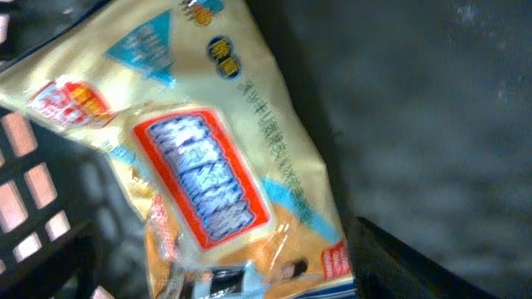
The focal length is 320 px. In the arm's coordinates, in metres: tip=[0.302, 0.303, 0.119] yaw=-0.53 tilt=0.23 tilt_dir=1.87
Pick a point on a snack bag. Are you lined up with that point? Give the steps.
Snack bag: pixel (152, 83)
Going straight down, the gripper lands at: (245, 157)
Gap right in the image ~ -0.038 m
Gap up in the image ~ 0.037 m
Image right, in the arm's axes = (cos(yaw), sin(yaw)) = (cos(-0.53), sin(-0.53)) = (0.863, -0.506)
Image up, in the arm's axes = (-sin(yaw), cos(yaw)) = (0.506, 0.863)
Move = gap right * image right + gap up * image up = -0.038 * (0.863, -0.506) + 0.037 * (0.506, 0.863) = (-0.014, 0.051) m
Target = tip + move = (0.302, 0.303) + (-0.014, 0.051) = (0.288, 0.354) m
Length of the move = sqrt((-0.014)**2 + 0.051**2) = 0.053 m
Lined up (within 0.02 m)? 0.053 >= 0.02, so no
